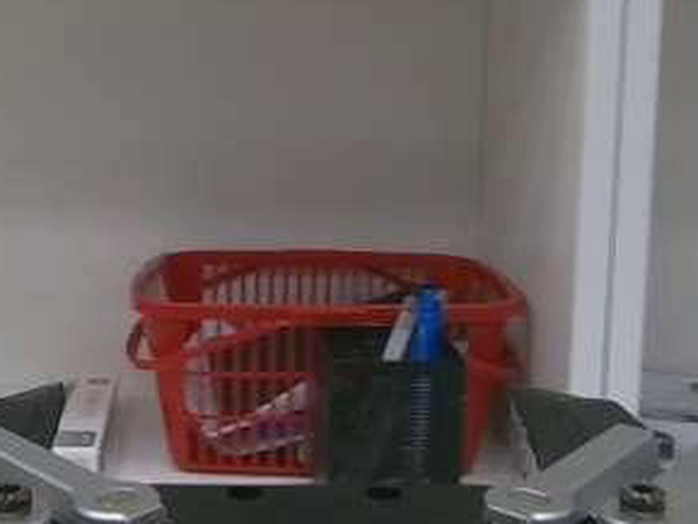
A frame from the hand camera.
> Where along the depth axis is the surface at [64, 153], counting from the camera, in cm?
Roughly 72.0 cm from the viewpoint.
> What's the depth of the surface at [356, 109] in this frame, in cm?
Somewhere near 73.3 cm.
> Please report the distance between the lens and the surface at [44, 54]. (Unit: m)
I'd estimate 0.703 m.
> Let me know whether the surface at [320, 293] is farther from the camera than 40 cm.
yes
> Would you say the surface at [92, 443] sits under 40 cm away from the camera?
no
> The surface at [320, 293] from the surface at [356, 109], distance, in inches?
Straight line: 5.7 in.
